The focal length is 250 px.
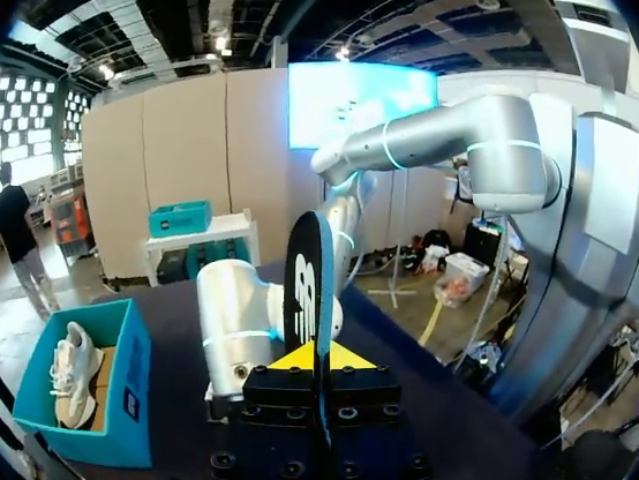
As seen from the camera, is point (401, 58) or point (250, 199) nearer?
point (250, 199)

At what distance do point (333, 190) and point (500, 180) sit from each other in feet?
1.287

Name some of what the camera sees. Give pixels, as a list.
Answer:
- insole (306, 278)
- beige shoe (73, 383)

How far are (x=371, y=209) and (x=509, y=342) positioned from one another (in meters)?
1.958

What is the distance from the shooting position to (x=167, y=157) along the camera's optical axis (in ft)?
5.298

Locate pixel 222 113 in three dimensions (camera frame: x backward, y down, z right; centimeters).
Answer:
(-161.9, -99.3, -76.2)

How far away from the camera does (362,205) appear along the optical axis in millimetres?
569

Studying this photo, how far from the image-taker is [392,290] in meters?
2.085

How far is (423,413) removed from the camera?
352mm

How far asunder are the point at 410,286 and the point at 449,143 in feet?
6.773

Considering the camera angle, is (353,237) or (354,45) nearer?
(353,237)

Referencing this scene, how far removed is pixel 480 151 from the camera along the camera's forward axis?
260 millimetres

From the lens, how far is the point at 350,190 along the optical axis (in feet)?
1.833

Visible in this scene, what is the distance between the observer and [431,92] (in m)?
1.362

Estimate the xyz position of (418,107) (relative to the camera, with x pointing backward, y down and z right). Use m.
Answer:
(-1.424, -0.928, 0.680)

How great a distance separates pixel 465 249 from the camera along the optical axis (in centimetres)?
231.3

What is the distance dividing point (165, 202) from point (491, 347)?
244.1cm

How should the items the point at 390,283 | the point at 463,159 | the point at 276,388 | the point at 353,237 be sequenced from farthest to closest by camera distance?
the point at 463,159
the point at 390,283
the point at 353,237
the point at 276,388
